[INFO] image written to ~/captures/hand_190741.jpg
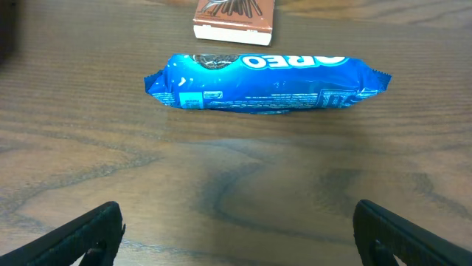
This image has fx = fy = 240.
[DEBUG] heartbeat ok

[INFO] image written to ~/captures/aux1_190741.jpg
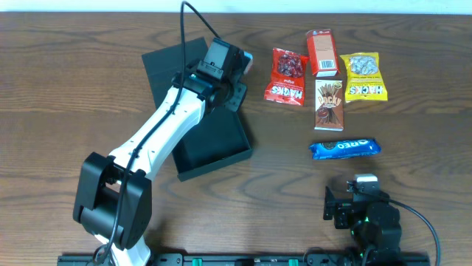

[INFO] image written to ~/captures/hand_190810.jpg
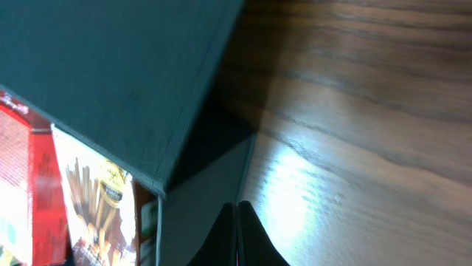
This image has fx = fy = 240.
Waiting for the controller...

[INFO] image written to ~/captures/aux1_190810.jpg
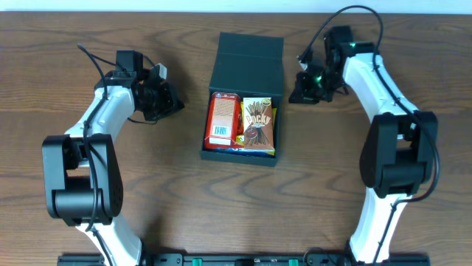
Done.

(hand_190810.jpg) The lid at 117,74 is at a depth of 9.9 cm.
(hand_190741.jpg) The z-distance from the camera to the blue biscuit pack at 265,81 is 17.5 cm.
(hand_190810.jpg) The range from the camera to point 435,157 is 10.8 cm.
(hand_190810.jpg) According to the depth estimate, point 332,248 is 15.1 cm from the camera.
